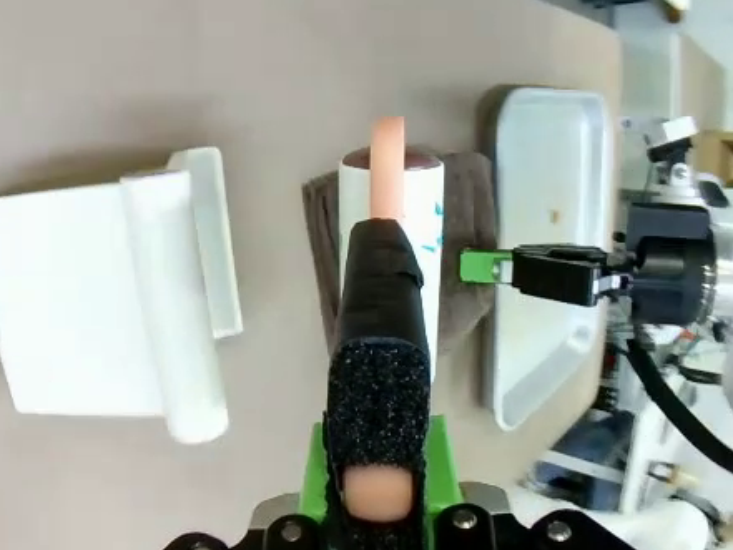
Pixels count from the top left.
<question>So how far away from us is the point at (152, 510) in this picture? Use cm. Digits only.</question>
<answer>32.6</answer>
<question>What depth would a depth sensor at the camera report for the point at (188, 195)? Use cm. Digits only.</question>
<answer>21.3</answer>
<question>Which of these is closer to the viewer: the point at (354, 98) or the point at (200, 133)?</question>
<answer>point at (200, 133)</answer>
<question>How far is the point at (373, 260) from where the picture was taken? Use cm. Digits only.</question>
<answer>13.5</answer>
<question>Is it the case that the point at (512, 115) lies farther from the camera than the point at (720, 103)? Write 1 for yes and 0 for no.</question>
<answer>0</answer>
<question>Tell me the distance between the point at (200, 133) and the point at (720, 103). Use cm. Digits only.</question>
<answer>293.0</answer>
